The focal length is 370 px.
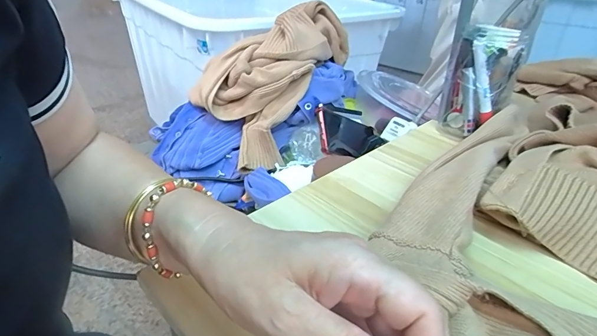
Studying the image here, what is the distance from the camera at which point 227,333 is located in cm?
25.9

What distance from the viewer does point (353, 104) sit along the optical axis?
79.4cm

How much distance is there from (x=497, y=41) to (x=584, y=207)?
25.4 centimetres

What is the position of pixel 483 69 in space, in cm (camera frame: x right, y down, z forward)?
(24.5, -13.1, 49.5)

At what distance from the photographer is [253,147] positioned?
62.7cm

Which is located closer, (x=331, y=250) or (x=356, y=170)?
(x=331, y=250)

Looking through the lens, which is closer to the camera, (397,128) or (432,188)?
(432,188)

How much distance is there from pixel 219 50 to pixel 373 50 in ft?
1.87

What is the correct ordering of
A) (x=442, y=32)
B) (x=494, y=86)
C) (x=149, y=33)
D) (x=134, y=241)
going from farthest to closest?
(x=149, y=33)
(x=442, y=32)
(x=494, y=86)
(x=134, y=241)

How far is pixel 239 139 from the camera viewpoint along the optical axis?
2.204 ft

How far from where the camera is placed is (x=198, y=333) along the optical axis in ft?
0.85

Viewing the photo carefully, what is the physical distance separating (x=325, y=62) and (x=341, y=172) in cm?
38.0

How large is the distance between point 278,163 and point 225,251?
44.6cm

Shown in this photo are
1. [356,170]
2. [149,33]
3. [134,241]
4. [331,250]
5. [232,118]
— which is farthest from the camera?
[149,33]

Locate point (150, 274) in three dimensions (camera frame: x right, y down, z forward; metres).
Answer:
(-0.116, 0.084, 0.293)

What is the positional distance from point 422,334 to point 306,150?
487mm

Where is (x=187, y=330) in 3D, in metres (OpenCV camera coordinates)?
(-0.077, 0.114, 0.260)

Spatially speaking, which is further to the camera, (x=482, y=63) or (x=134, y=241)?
(x=482, y=63)

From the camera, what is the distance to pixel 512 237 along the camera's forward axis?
36.5 centimetres

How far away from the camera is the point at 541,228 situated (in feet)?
1.09

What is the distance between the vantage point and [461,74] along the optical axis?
520 millimetres

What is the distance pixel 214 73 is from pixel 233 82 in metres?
0.06

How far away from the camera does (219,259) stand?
18.2 cm
